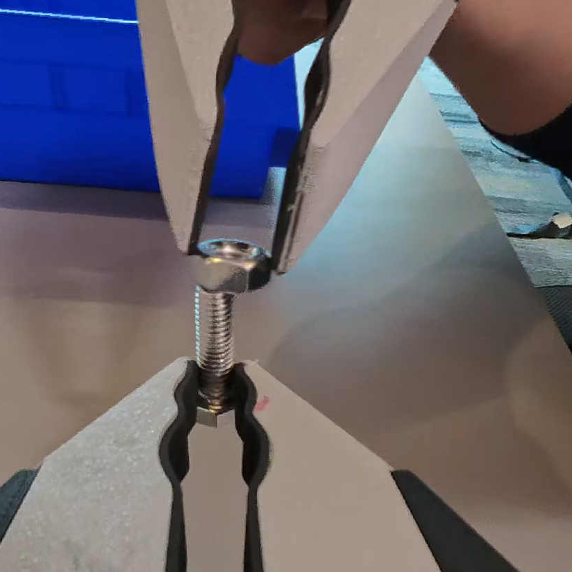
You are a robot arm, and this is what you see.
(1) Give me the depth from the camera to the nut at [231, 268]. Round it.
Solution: ~5 in
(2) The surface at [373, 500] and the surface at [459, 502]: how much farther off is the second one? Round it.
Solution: ~5 in
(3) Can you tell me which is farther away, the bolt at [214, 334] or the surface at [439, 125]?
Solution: The surface at [439, 125]
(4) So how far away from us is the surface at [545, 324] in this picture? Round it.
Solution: ~13 in
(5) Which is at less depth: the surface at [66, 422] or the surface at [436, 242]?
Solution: The surface at [66, 422]
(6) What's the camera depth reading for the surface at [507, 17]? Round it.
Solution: ~11 in
